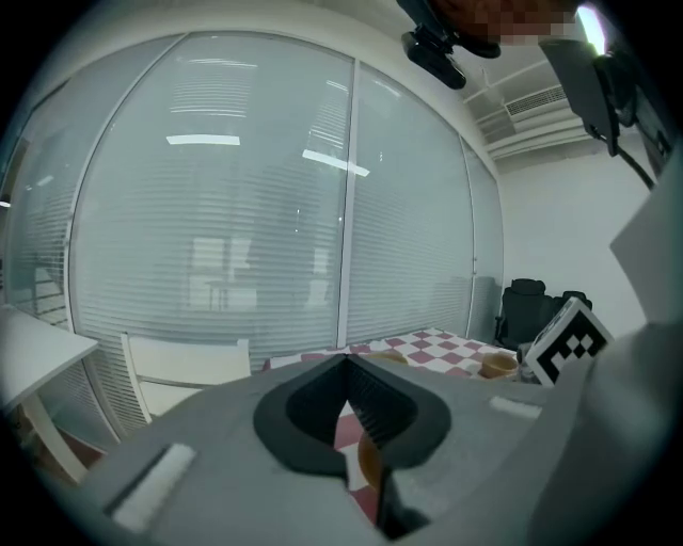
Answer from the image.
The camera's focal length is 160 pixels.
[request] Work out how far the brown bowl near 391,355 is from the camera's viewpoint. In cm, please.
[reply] 41.0 cm.
